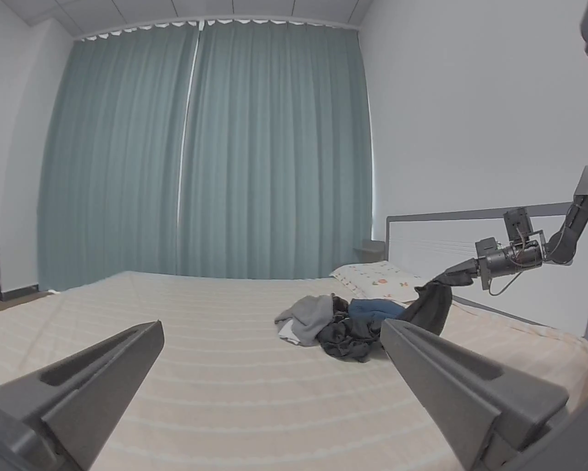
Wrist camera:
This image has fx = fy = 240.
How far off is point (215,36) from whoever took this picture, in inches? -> 70.7
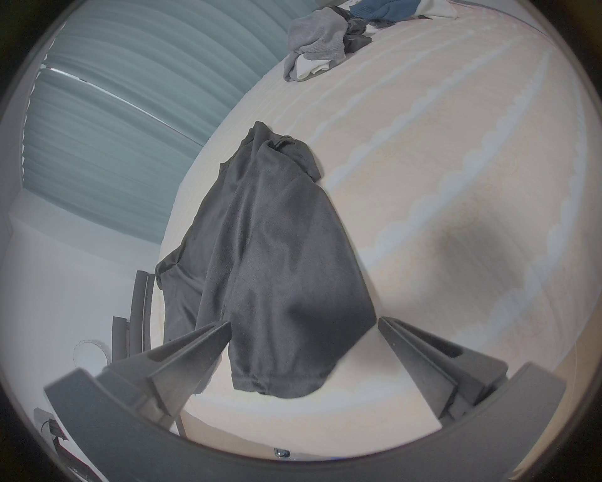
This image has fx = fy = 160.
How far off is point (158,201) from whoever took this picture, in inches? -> 57.4
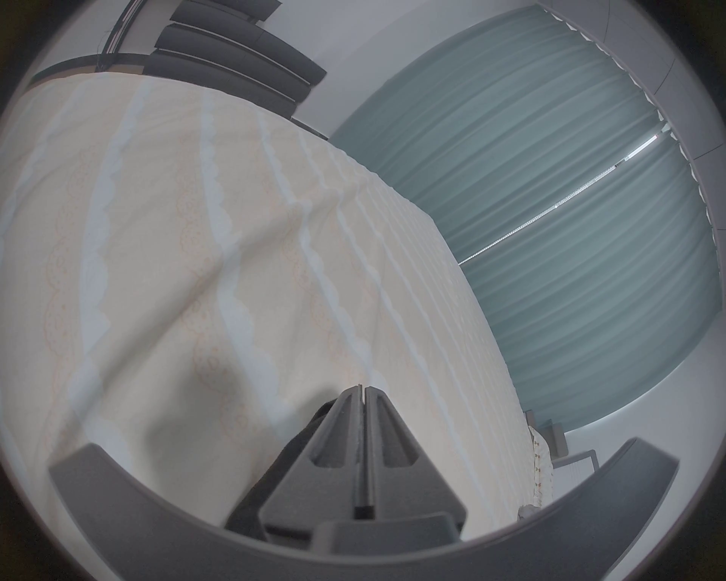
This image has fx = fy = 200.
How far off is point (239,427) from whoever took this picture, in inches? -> 2.6
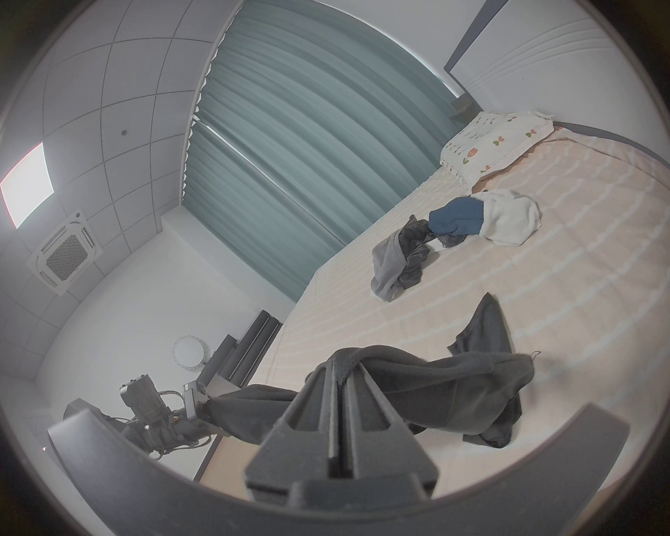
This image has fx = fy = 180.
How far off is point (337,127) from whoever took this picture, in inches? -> 50.1
